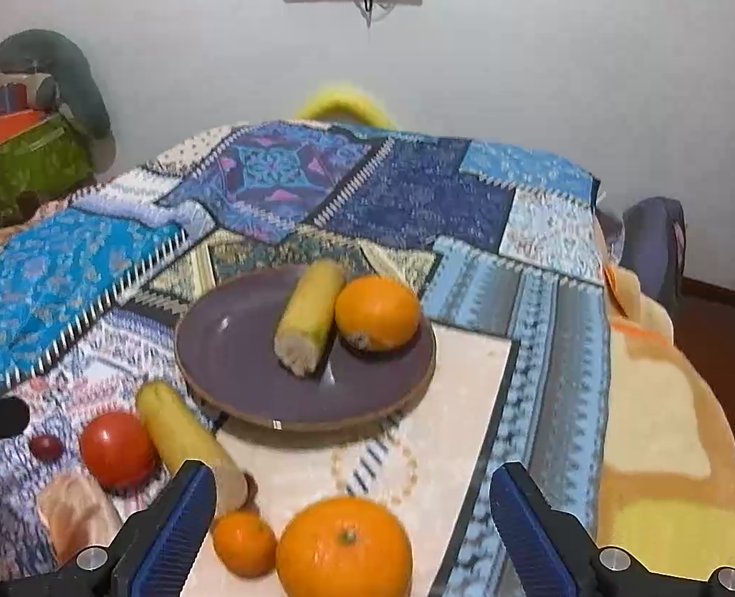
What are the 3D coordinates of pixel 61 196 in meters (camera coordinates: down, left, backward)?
(-0.412, 1.098, -1.309)

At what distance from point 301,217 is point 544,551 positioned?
0.475 metres

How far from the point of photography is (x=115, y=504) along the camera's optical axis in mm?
214

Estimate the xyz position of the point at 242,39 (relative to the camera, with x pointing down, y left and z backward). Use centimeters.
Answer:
(-83.6, 37.9, -120.0)

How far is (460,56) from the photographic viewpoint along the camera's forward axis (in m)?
1.168

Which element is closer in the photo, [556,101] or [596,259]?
[596,259]

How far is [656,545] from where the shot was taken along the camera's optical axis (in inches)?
8.08

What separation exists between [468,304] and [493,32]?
110.7 cm

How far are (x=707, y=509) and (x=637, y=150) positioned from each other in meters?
1.352

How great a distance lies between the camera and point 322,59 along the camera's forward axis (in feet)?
4.012

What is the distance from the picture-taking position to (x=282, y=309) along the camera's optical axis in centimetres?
36.0

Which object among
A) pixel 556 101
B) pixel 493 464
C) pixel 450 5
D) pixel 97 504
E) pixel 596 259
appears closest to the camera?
pixel 97 504

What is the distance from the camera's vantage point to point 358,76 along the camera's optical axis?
124.8 cm

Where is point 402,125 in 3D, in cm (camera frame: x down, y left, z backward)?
(-54.7, -11.3, -132.4)

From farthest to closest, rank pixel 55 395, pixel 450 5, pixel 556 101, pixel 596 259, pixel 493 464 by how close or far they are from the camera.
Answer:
pixel 556 101
pixel 450 5
pixel 596 259
pixel 55 395
pixel 493 464

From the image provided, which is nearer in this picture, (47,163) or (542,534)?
(542,534)

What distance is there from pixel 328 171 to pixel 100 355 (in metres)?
0.383

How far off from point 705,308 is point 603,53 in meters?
1.087

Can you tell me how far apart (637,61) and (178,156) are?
131.4cm

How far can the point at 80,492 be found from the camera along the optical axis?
0.197 metres

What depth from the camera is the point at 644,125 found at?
3.812 feet

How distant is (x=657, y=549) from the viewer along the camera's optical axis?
0.665 ft
